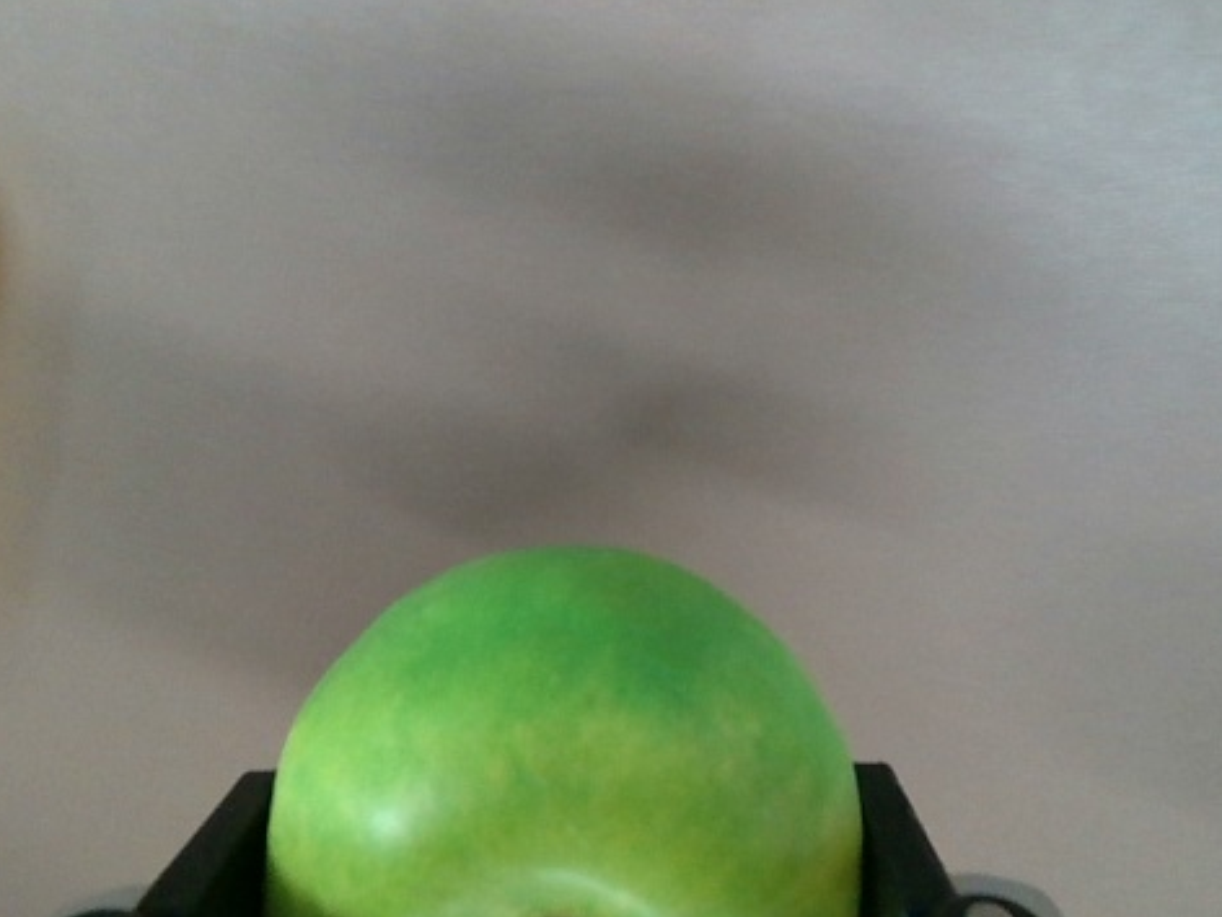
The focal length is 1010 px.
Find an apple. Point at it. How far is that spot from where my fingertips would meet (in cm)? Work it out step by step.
Where the fingertips would meet: at (569, 791), depth ≈ 16.4 cm
Apple: at (563, 817), depth ≈ 11.0 cm
Ahead = object depth − fingertip depth = 11.0 − 16.4 = -5.4 cm
Right of the fingertips ≈ 0.3 cm
Down from the fingertips ≈ -1.7 cm
Total distance = √(ahead² + right² + down²) = √((-5.4)² + 0.3² + (-1.7)²) = 5.7 cm
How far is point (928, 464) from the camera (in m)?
0.304
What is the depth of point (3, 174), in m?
0.370
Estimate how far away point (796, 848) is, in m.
0.117
